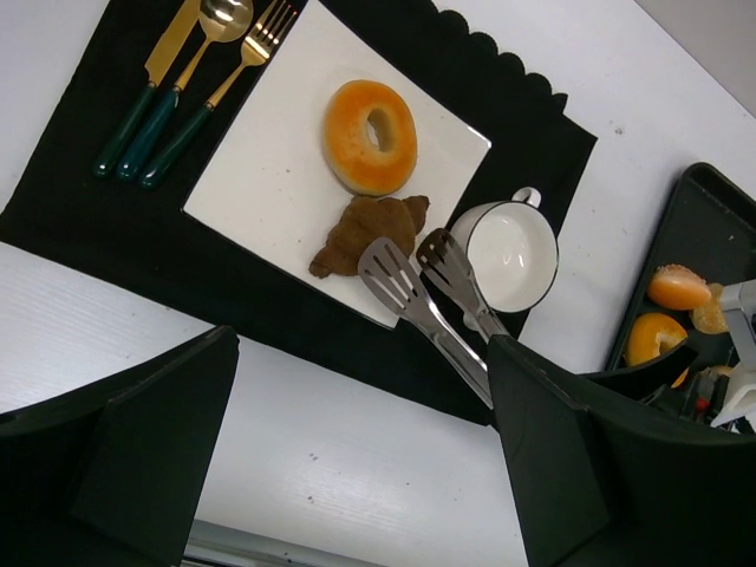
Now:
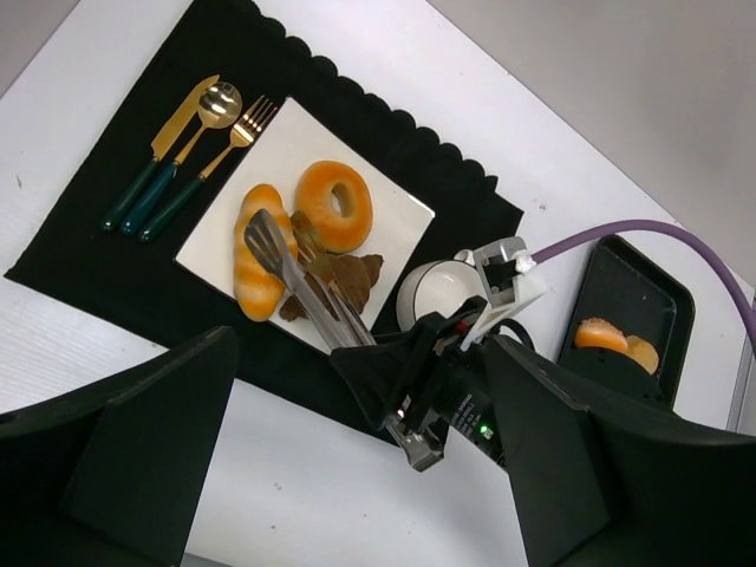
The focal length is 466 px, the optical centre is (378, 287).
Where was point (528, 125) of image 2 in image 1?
[608, 26]
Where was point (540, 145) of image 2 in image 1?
[621, 52]
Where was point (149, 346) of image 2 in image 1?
[162, 310]
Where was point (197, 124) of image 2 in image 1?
[200, 37]
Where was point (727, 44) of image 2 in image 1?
out of view
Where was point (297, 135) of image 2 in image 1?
[323, 47]
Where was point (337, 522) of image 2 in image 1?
[378, 492]
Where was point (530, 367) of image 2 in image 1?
on the gripper
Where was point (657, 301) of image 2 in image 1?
[745, 242]
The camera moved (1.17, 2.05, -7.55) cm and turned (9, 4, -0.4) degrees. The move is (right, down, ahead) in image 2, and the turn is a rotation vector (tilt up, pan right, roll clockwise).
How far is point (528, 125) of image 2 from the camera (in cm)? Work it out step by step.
Match in image 1: (608, 26)
Lens distortion: small
Corrected for the turn = (608, 26) rotated by (-9, -4, 0.4) degrees = (556, 122)
Disparity in x = 556 - 528 = 28 px
Pixels from centre = 556 - 378 = 178 px
Depth = (focal length * move right - pixels from centre * move ahead) / disparity = (466 * 1.17 - 178 * (-7.55)) / 28 = (545.22 - (-1343.9)) / 28 = 1889.12 / 28 = 67.5 cm
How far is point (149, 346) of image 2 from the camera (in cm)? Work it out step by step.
Match in image 1: (162, 310)
Lens distortion: small
Corrected for the turn = (162, 310) rotated by (-9, -4, 0.4) degrees = (116, 385)
Disparity in y = 385 - 346 = 39 px
Pixels from centre = 385 - 287 = 98 px
Depth = (focal length * move down - pixels from centre * move ahead) / disparity = (466 * 2.05 - 98 * (-7.55)) / 39 = (955.3 - (-739.9)) / 39 = 1695.2 / 39 = 43.5 cm
